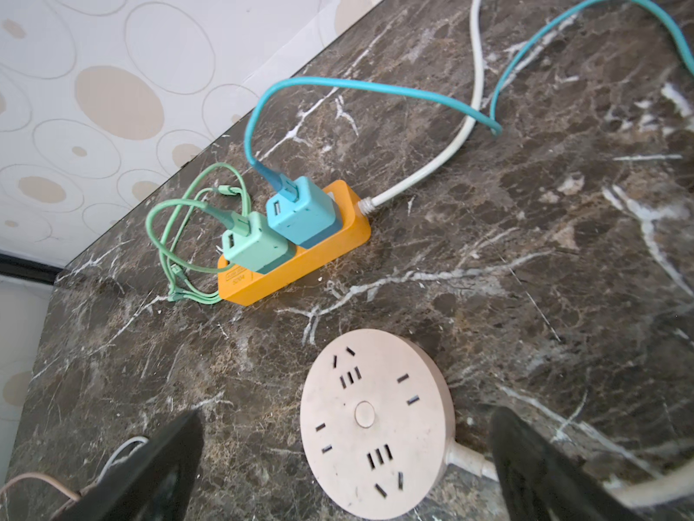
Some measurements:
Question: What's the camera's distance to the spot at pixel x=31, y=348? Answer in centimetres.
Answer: Approximately 57.5 centimetres

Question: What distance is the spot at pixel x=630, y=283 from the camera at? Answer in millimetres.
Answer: Approximately 165 millimetres

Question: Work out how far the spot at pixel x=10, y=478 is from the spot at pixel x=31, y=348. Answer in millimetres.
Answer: Approximately 232 millimetres

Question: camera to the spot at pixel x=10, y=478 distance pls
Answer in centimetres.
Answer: Approximately 43.7 centimetres

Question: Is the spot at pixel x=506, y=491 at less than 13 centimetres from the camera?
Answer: Yes

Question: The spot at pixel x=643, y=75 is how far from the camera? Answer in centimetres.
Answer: Approximately 19.2 centimetres

